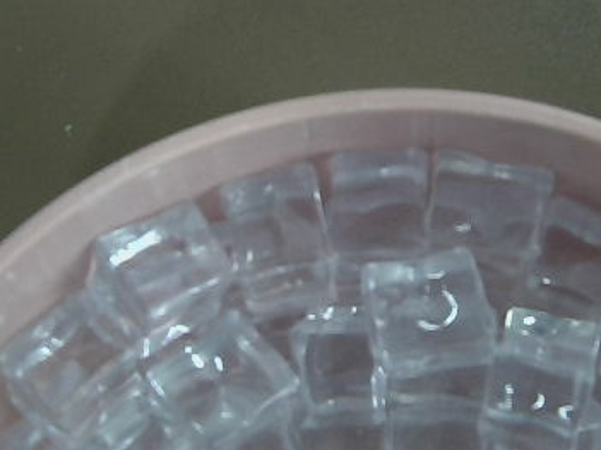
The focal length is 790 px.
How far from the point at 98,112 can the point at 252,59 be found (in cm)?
4.7

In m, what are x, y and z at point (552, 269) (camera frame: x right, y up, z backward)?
(0.053, -0.010, -0.165)

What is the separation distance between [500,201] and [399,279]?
0.090 ft

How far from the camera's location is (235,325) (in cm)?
17.4

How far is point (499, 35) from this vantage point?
22.2 centimetres

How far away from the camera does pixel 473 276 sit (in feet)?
0.549

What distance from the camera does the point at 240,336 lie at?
0.574 feet

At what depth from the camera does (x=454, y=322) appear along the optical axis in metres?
0.170

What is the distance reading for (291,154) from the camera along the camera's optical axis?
0.147 m

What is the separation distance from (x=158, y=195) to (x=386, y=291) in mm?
53

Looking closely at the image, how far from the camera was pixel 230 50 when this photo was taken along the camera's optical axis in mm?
227

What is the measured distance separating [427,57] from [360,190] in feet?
0.260

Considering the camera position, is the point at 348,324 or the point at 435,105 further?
the point at 348,324

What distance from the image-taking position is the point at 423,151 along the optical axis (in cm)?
15.2

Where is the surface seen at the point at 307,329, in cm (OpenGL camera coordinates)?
(0.2, -2.3, -17.3)

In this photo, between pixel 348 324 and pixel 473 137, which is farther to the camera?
pixel 348 324

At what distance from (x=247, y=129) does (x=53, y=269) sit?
0.050 metres

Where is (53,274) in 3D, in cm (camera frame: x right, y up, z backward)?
(-4.7, -0.9, -15.5)

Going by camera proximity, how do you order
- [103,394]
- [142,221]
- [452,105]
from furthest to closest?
[103,394] > [142,221] > [452,105]

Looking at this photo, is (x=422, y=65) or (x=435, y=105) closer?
(x=435, y=105)

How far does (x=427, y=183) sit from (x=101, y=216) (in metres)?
0.063

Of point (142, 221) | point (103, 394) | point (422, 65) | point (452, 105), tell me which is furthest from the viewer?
point (422, 65)

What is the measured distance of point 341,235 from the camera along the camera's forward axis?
167 millimetres
